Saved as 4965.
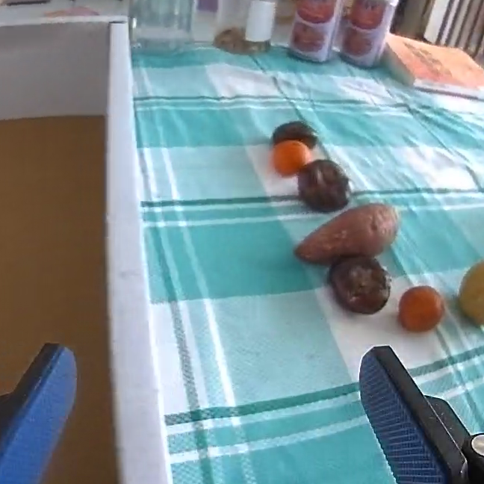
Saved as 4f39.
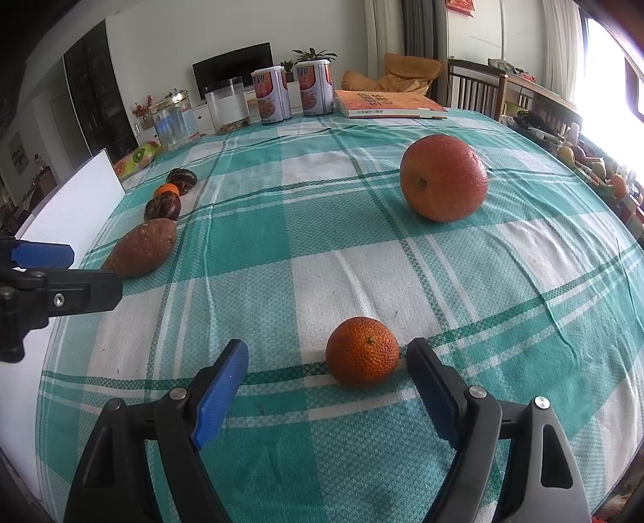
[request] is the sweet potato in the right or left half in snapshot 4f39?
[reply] left
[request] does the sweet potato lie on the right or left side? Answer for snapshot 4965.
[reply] right
